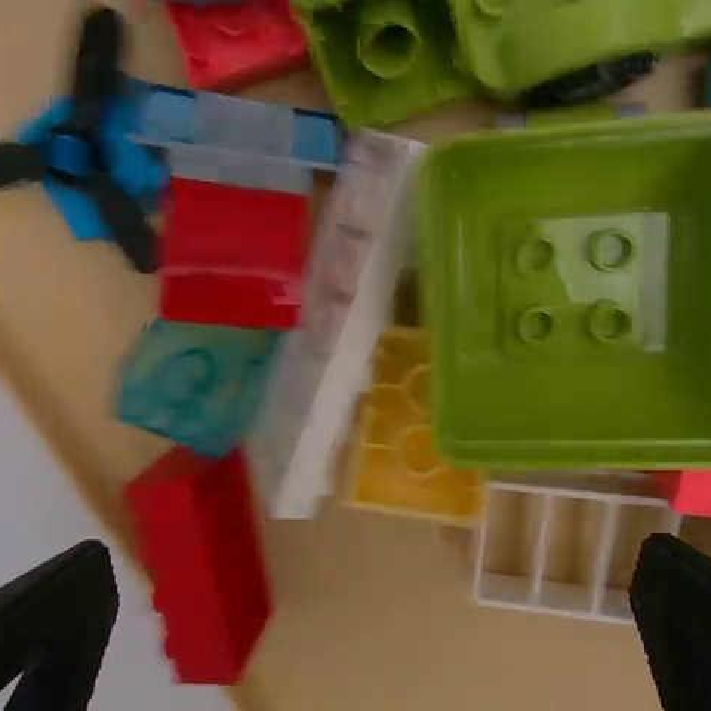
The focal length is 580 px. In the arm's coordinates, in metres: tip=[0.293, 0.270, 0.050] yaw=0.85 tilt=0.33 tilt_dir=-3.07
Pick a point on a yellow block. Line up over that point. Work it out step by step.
Yellow block: pixel (405, 459)
Where the gripper would land: (420, 461)
Gap right in the image ≈ -0.004 m
Gap up in the image ≈ 0.000 m
Image right, in the arm's axes = (cos(yaw), sin(yaw)) = (cos(0.85), sin(0.85)) = (0.660, 0.751)
Image up, in the arm's axes = (-sin(yaw), cos(yaw)) = (-0.751, 0.660)
Move = gap right × image right + gap up × image up = -0.004 × (0.660, 0.751) + 0.000 × (-0.751, 0.660) = (-0.003, -0.003) m
Goal = tip + move = (0.293, 0.270) + (-0.003, -0.003) = (0.290, 0.267) m
Distance to move = √((-0.003)² + (-0.003)²) = 0.004 m
Lined up before the move (within 0.02 m)? 0.004 < 0.02, so yes
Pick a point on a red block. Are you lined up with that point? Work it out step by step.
Red block: pixel (205, 571)
Where the gripper would land: (420, 461)
Gap right in the image ≈ -0.058 m
Gap up in the image ≈ -0.037 m
Image right, in the arm's axes = (cos(yaw), sin(yaw)) = (cos(0.85), sin(0.85)) = (0.660, 0.751)
Image up, in the arm's axes = (-sin(yaw), cos(yaw)) = (-0.751, 0.660)
Move = gap right × image right + gap up × image up = -0.058 × (0.660, 0.751) + (-0.037) × (-0.751, 0.660) = (-0.010, -0.068) m
Goal = tip + move = (0.293, 0.270) + (-0.010, -0.068) = (0.283, 0.202) m
Distance to move = √((-0.010)² + (-0.068)²) = 0.069 m
Lined up (within 0.02 m)? 0.069 ≥ 0.02, so no
